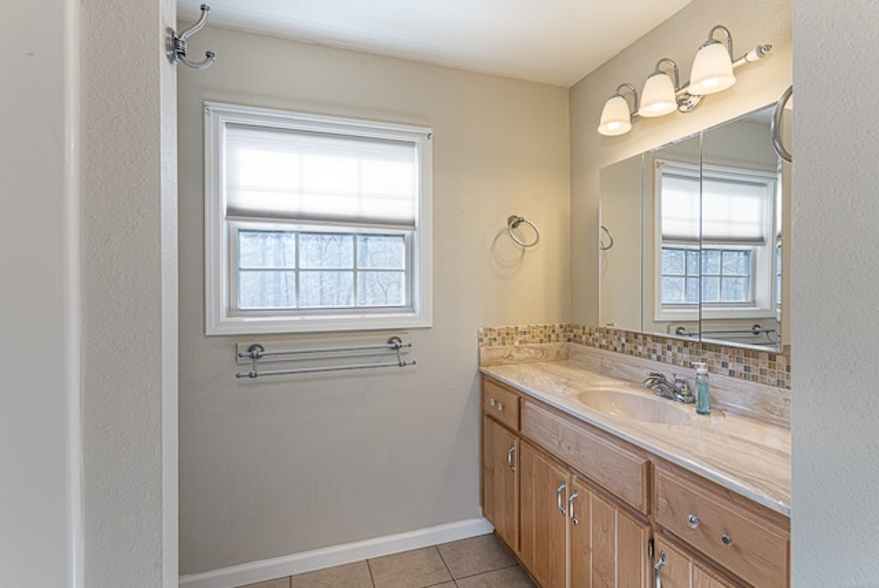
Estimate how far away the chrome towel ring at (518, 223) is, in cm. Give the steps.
Opposite edges: (523, 216), (523, 248)
Physical size ≈ 18.1 cm
Size in pixels = 248 - 216 = 32 px
Focal length ≈ 400 px
Distance = focal length * physical size / size in pixels = 400 * 18.1 / 32 = 226.3 cm
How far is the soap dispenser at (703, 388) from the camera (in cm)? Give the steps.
Opposite edges: (700, 361), (703, 415)
Physical size ≈ 19.6 cm
Size in pixels = sqrt((703 - 700)^2 + (415 - 361)^2) = 54 px
Distance = focal length * physical size / size in pixels = 400 * 19.6 / 54 = 145.2 cm
